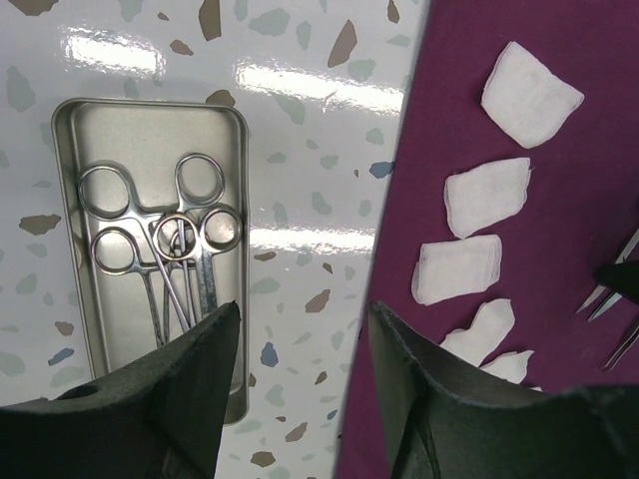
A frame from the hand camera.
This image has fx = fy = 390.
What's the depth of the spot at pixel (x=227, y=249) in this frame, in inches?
9.5in
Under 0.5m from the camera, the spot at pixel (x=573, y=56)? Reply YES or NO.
YES
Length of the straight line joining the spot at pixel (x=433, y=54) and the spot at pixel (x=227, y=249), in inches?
7.0in
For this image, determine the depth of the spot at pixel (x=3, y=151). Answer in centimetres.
19.3cm
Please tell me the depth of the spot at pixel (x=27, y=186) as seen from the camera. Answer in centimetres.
20.1cm
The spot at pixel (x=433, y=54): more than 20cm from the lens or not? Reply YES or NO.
YES
